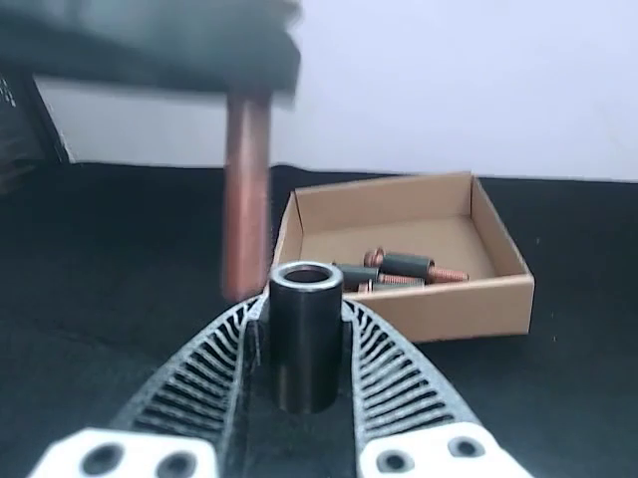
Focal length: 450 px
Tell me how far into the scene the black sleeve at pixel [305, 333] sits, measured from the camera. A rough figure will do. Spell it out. eleven centimetres
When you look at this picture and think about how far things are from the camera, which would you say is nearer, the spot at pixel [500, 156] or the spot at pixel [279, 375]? the spot at pixel [279, 375]
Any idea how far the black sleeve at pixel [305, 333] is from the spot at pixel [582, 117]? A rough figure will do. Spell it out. thirty-nine centimetres
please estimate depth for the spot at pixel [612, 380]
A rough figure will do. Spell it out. twenty-four centimetres
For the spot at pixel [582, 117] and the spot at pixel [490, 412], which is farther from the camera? the spot at pixel [582, 117]
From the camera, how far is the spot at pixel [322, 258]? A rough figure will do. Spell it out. thirty-seven centimetres
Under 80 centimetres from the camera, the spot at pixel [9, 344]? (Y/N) Y
